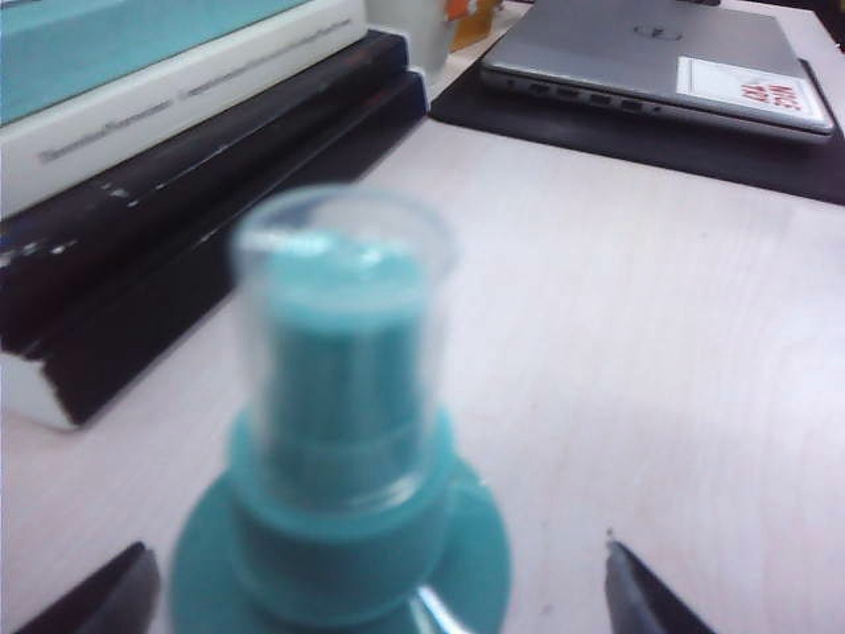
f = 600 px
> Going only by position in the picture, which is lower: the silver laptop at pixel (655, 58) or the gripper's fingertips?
the gripper's fingertips
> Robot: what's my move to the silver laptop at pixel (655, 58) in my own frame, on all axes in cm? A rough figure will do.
right: 17; up: 3; forward: 41
